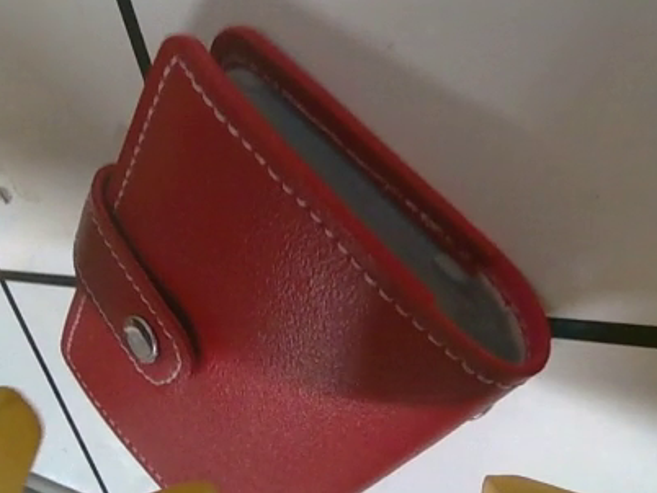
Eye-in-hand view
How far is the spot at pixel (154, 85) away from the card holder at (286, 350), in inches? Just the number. 1.9
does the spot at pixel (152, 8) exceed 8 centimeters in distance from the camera Yep
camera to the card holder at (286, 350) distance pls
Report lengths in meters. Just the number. 0.107
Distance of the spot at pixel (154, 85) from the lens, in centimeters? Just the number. 10.4
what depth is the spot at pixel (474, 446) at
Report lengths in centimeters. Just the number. 12.3
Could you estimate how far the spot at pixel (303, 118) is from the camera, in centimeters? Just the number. 10.6
